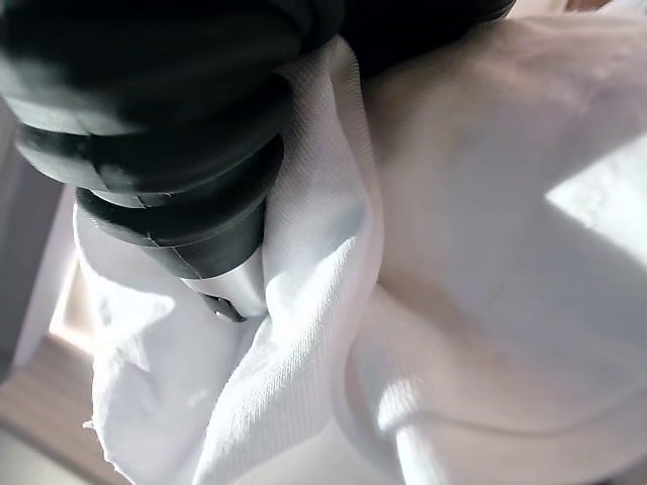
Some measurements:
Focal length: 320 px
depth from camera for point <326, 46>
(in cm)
6.3
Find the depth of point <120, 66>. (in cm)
4.6
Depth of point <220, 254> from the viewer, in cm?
6.8
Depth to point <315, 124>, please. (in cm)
6.2
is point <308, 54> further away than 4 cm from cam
Yes.
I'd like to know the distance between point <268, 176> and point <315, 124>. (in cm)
1.4
